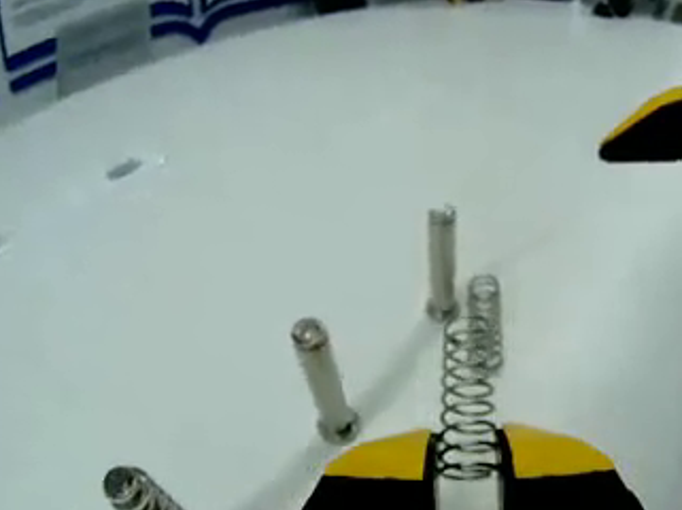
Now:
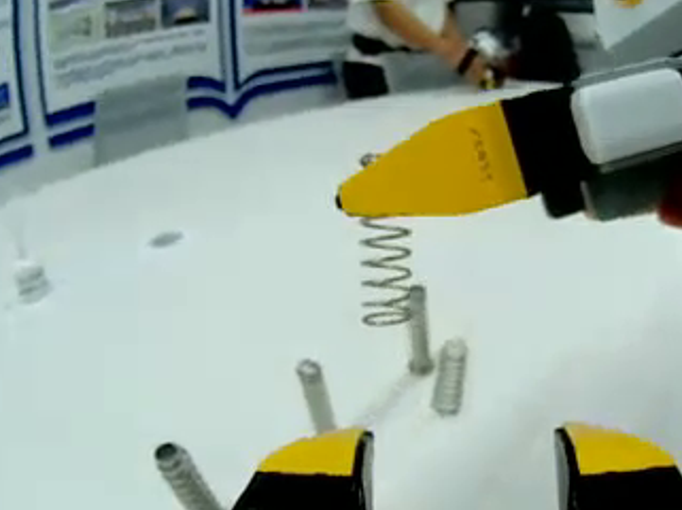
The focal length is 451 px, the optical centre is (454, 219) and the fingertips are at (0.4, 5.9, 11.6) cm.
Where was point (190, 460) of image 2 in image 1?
[155, 487]
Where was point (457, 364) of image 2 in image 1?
[488, 305]
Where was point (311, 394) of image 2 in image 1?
[313, 364]
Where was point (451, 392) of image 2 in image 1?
[483, 339]
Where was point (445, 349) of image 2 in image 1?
[471, 288]
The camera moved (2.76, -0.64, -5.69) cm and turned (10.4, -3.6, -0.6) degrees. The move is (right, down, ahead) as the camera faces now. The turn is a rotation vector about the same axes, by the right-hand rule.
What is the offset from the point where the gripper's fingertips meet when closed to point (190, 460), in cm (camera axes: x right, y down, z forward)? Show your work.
Same point in image 1: (155, 487)
Lens distortion: large, but it has little effect on this depth
Corrected for the turn = (155, 487) rotated by (-10.4, 3.6, 0.6) degrees = (154, 594)
Parallax in y = 594 - 460 = 134 px
Pixels from centre = 594 - 219 = 375 px
Depth = (focal length * move down - pixels from centre * move ahead) / parallax = (451 * (-0.64) - 375 * (-5.69)) / 134 = (-288.64 - (-2133.75)) / 134 = 1845.11 / 134 = 13.8 cm
Right of the camera ~ -10.6 cm
Down from the camera ~ 9.6 cm
From the fingertips = (right, down, depth) - fingertips = (-10.6, 9.6, 13.8) - (0.4, 5.9, 11.6) = (-11.0, 3.7, 2.2) cm
Between the fingers? no
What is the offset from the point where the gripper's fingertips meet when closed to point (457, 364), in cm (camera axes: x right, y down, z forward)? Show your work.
Same point in image 1: (488, 305)
Lens distortion: small
Corrected for the turn = (488, 305) rotated by (-10.4, 3.6, 0.6) degrees = (518, 395)
Parallax in x = 518 - 457 = 61 px
Pixels from centre = 518 - 454 = 64 px
Depth = (focal length * move right - pixels from centre * move ahead) / parallax = (451 * 2.76 - 64 * (-5.69)) / 61 = (1244.76 - (-364.16)) / 61 = 1608.92 / 61 = 26.4 cm
Right of the camera ~ 0.2 cm
Down from the camera ~ 8.9 cm
From the fingertips = (right, down, depth) - fingertips = (0.2, 8.9, 26.4) - (0.4, 5.9, 11.6) = (-0.2, 3.0, 14.8) cm
Between the fingers? no
